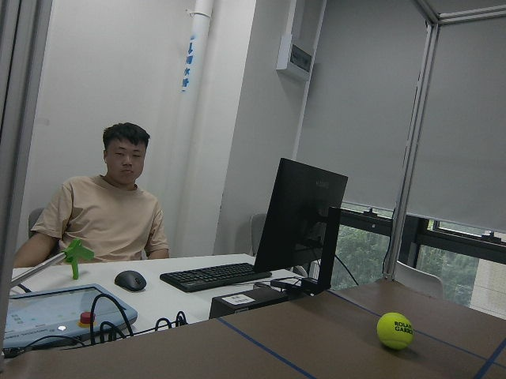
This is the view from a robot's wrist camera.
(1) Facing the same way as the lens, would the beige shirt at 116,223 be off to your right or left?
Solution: left
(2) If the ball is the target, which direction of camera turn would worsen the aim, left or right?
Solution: left
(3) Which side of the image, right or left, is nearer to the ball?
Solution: right
